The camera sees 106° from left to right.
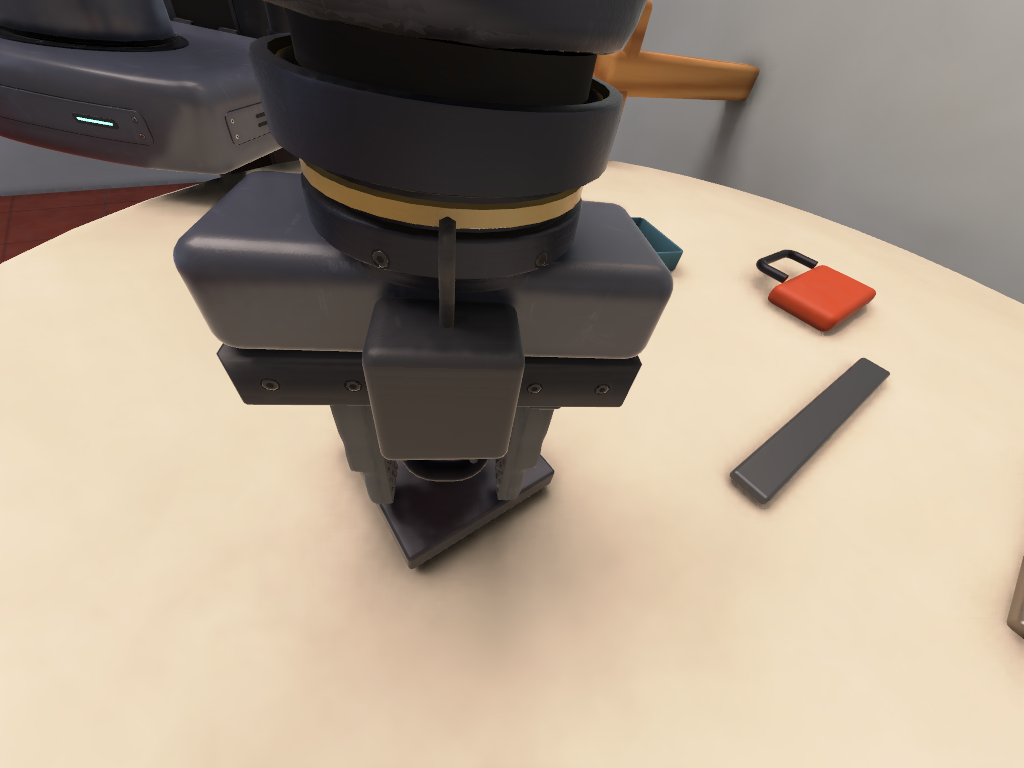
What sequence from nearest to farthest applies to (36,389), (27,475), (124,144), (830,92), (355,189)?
(355,189) < (27,475) < (36,389) < (124,144) < (830,92)

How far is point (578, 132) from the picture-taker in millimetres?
63

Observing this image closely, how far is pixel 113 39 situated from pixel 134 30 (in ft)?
0.070

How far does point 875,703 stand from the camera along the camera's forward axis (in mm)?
178

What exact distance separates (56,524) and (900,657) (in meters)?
0.413

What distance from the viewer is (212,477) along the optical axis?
8.14 inches

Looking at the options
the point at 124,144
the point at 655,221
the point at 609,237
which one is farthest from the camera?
the point at 655,221

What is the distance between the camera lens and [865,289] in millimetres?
444

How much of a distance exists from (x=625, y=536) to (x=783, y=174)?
0.994 m

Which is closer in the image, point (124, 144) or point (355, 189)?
point (355, 189)

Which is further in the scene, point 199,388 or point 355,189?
point 199,388

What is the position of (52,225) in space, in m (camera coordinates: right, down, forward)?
(-1.919, -0.662, 1.617)

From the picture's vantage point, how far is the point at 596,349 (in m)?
0.103

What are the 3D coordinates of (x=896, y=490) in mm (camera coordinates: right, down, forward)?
(268, 74, 269)

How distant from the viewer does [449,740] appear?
149 millimetres

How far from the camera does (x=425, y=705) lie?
155 mm

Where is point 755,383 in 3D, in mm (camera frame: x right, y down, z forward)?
(207, 0, 330)

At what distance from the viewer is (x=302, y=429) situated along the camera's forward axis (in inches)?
9.26

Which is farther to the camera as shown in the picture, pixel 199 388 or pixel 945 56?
pixel 945 56

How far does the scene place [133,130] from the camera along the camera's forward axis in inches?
13.81

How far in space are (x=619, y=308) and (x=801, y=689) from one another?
0.685 feet

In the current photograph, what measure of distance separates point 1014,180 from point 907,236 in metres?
0.135

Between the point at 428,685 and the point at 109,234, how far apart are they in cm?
45.4
